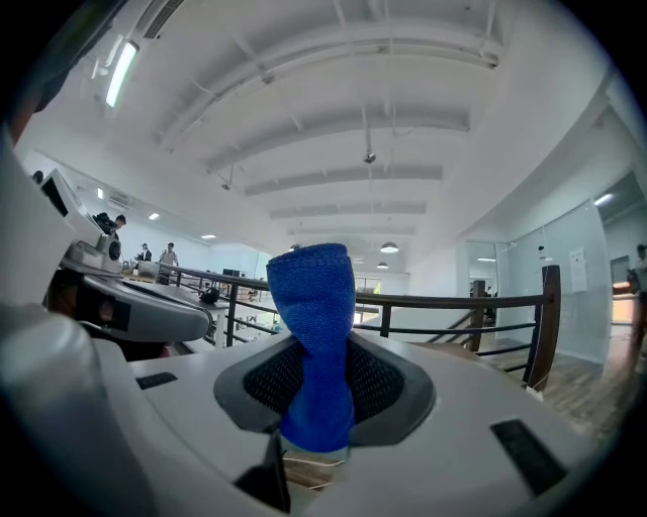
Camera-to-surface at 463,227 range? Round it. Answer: about 2.2 m
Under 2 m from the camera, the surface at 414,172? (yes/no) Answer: no
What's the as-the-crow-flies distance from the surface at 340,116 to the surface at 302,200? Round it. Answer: about 2.9 m
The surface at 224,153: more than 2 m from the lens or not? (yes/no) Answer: yes
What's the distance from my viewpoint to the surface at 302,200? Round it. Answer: about 4.8 m
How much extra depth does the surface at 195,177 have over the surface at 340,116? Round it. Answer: about 1.0 m
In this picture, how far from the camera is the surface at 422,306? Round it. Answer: about 0.9 m
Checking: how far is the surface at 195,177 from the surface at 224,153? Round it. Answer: about 1.1 m
